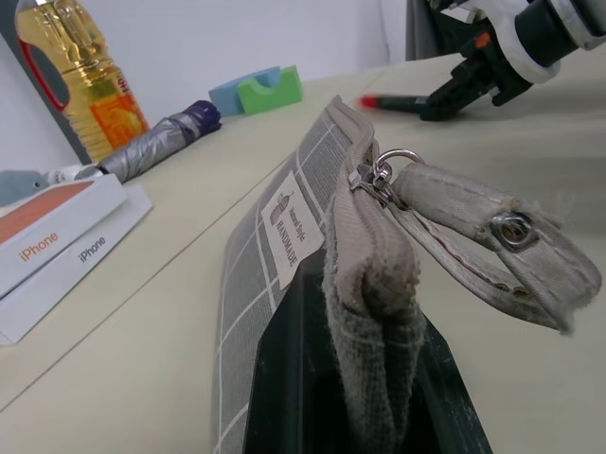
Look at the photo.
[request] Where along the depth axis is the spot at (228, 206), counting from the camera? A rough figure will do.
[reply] about 33 centimetres
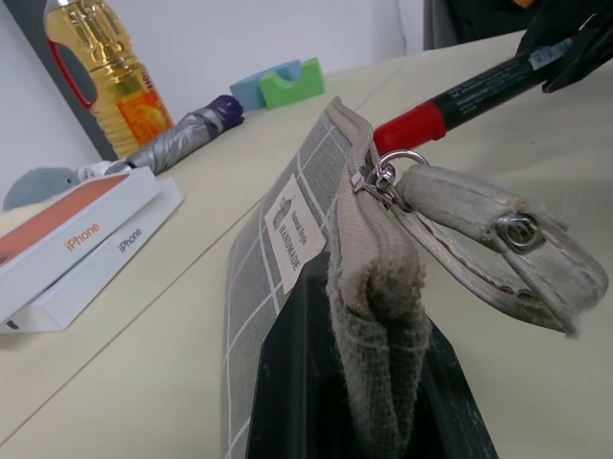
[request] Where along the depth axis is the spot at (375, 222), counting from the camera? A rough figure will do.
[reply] about 7 centimetres
